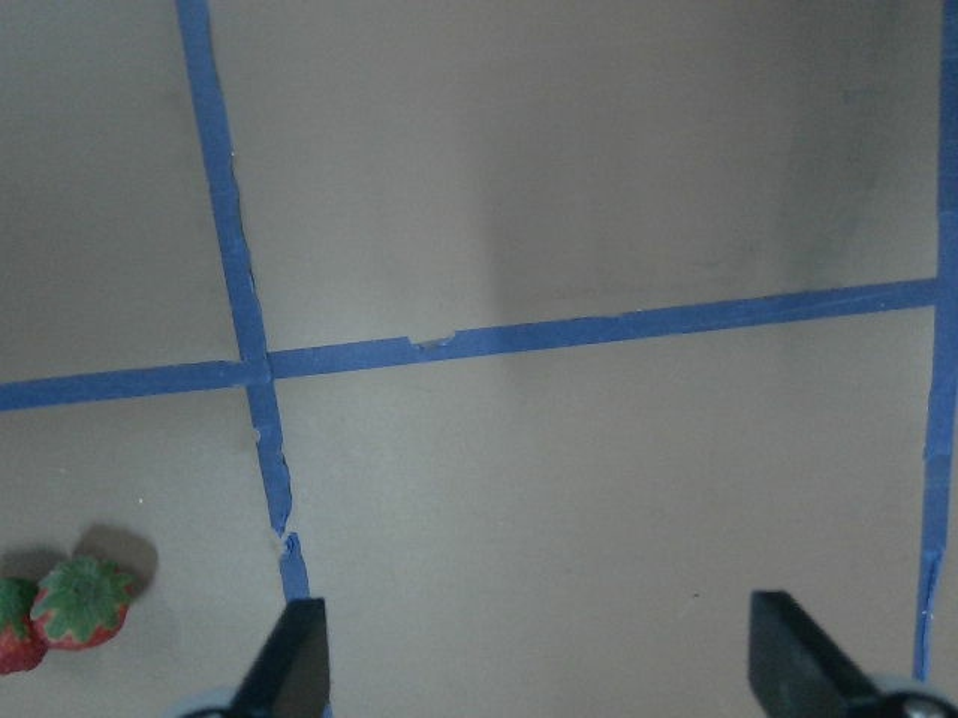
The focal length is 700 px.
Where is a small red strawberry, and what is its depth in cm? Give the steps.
Pixel: (78, 612)
Edge pixels: (70, 650), (90, 557)
Size in pixels = √((90 − 70)² + (650 − 557)²) = 95 px
Actual size ≈ 3.1 cm
Depth = focal length × actual size / size in pixels = 700 × 3.1 / 95 = 22.8 cm
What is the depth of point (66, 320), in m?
0.237
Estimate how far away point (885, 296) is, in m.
0.243
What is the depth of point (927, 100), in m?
0.228
